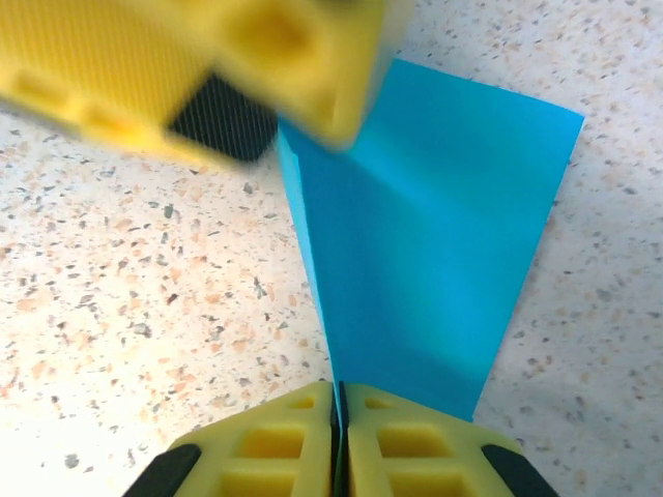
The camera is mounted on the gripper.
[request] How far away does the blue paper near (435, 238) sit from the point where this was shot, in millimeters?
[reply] 124
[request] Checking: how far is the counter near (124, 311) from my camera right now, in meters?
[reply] 0.120
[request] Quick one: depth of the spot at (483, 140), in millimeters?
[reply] 136
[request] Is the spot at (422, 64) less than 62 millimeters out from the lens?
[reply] no
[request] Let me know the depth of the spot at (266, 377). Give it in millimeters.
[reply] 113
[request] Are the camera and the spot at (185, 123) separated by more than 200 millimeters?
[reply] no
